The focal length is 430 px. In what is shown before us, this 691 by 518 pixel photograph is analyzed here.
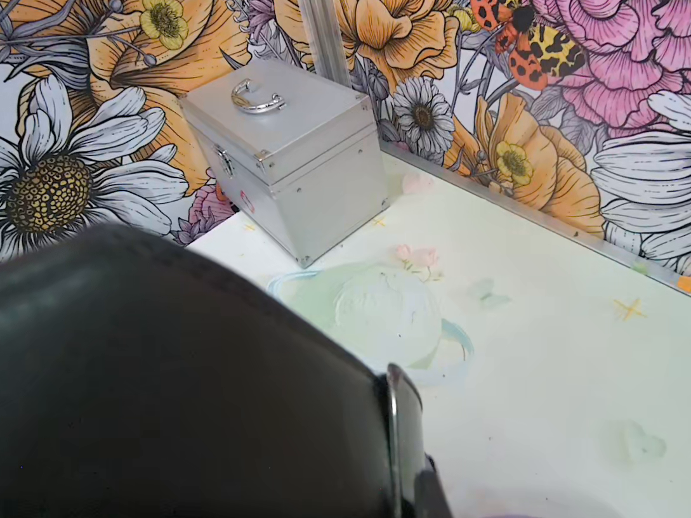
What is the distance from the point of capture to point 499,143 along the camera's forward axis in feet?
1.839

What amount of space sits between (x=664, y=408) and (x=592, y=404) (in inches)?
2.40

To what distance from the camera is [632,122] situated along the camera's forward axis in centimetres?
40.4

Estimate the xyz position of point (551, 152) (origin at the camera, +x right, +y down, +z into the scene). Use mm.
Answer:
(261, -125, 505)

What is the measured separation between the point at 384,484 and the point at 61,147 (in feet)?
2.065

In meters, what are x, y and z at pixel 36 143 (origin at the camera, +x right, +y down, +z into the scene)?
(-0.365, -0.131, 0.556)

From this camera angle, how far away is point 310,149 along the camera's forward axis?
0.488m

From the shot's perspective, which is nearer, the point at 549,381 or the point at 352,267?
the point at 549,381

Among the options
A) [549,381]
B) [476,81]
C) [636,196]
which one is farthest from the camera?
[476,81]

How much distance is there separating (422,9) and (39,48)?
0.450 m

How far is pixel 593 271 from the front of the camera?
46.2 cm

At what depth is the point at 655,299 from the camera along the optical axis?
422mm

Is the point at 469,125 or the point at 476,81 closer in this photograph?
the point at 476,81

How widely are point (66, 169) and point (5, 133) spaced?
6.9 centimetres

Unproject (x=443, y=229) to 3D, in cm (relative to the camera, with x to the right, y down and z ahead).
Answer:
(13.5, -3.7, 55.6)

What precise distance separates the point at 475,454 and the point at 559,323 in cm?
16.1

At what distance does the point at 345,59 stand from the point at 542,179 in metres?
0.392

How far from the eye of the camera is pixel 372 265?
0.544 m

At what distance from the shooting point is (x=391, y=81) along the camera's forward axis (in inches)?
26.22

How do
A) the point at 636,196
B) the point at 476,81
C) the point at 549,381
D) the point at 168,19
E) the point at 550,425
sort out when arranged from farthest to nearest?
the point at 168,19
the point at 476,81
the point at 636,196
the point at 549,381
the point at 550,425

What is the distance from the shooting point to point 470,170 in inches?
25.17

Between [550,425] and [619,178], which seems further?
[619,178]

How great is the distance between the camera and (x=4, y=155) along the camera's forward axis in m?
0.544
